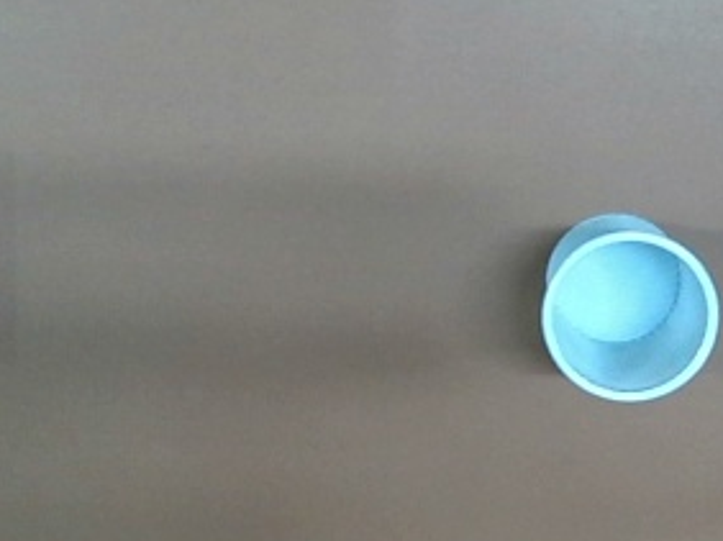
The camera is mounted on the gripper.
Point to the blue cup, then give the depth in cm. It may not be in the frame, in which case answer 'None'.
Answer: column 631, row 306, 57.6 centimetres
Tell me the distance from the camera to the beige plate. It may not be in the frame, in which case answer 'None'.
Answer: None
